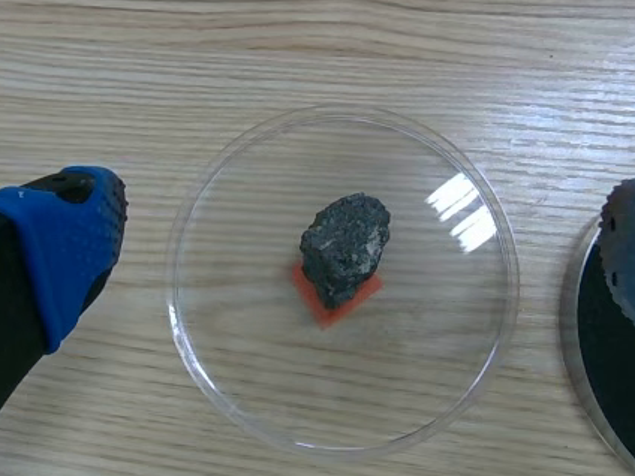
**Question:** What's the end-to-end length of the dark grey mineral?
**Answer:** Around 0.028 m, longest side.

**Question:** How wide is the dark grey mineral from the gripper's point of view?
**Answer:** roughly 0.020 m

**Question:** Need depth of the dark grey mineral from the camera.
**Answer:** Depth: 0.145 m.

